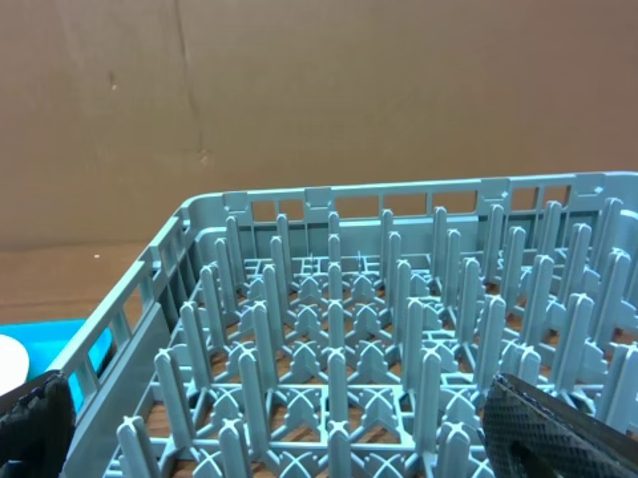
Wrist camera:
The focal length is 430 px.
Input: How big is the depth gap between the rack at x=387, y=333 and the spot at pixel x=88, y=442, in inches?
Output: 5.3 inches
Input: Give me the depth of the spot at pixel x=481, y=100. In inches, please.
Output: 22.0 inches
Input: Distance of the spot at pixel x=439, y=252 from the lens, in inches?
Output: 18.2 inches
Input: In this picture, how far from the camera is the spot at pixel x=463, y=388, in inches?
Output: 12.4 inches
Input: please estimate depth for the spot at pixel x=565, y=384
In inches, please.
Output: 13.0 inches
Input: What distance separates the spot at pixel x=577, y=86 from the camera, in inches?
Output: 21.9 inches
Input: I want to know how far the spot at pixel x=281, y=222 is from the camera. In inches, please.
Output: 18.7 inches
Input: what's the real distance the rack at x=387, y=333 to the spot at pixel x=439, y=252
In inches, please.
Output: 4.8 inches
